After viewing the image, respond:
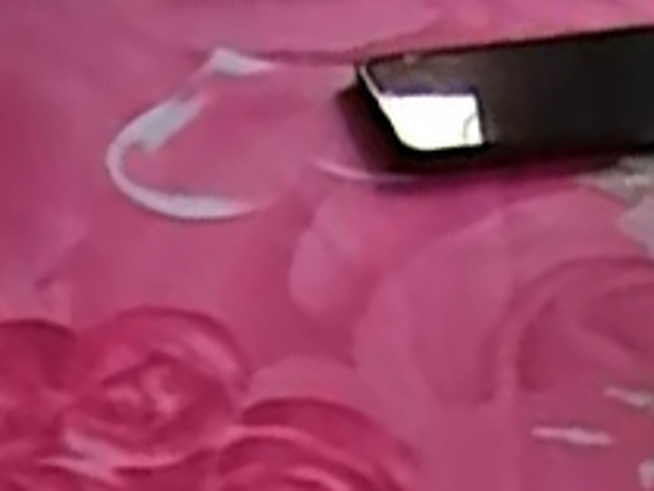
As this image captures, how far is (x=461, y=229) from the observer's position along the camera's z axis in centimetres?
59.4

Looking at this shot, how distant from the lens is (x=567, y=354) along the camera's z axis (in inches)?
21.06

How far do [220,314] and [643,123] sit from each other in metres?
0.175

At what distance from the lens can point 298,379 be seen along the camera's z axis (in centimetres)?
52.5

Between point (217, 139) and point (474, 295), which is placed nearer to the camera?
point (474, 295)

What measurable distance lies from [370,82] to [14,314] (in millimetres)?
174

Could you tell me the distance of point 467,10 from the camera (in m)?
0.703

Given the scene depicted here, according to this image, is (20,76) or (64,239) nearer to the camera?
(64,239)

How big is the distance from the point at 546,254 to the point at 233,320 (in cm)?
10.8

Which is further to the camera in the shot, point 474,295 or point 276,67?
point 276,67

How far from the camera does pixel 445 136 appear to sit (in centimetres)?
62.9

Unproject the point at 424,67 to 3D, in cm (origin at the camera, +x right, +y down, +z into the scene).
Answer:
(3.6, -6.6, 66.0)

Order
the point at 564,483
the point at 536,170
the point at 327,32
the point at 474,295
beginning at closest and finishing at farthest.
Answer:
the point at 564,483
the point at 474,295
the point at 536,170
the point at 327,32

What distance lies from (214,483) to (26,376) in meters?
0.072

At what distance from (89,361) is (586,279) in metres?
0.158

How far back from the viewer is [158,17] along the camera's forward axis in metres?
0.707

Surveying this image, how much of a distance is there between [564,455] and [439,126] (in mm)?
166

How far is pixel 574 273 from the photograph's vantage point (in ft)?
1.876

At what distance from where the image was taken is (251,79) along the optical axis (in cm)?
65.9

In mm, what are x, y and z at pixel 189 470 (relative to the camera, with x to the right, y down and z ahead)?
(-38, 62, 494)

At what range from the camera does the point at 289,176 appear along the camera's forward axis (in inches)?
23.94

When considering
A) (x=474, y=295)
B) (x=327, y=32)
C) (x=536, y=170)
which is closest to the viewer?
(x=474, y=295)

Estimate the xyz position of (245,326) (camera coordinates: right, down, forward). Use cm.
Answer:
(-2.5, 2.5, 54.2)
